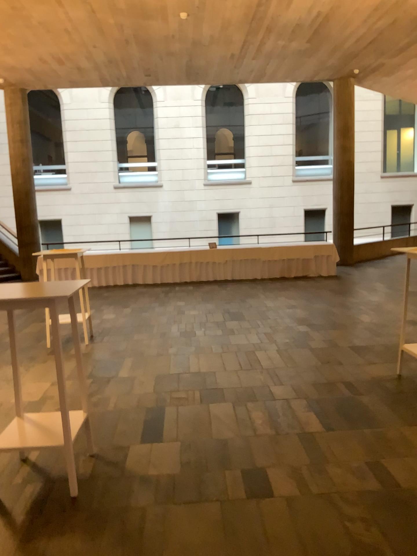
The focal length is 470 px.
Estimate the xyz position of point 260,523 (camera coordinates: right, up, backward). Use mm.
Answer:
(268, -1269, -2348)

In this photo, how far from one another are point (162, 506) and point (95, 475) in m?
0.55

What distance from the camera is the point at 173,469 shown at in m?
2.88

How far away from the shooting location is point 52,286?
273 centimetres

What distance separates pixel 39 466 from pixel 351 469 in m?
1.92

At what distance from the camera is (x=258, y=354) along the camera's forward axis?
4953 millimetres

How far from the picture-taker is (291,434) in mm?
3240

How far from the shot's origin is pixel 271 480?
2707 mm

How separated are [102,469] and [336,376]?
2.29 metres

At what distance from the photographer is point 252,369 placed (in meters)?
4.55

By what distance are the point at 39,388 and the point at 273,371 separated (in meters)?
2.18

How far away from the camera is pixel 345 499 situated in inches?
98.3

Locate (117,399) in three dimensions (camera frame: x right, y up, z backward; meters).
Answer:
(-0.78, -1.10, -4.00)

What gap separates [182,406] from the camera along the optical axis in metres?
3.81

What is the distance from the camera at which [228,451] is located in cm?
306

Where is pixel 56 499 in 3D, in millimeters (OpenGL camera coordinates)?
(-855, -1288, -2633)
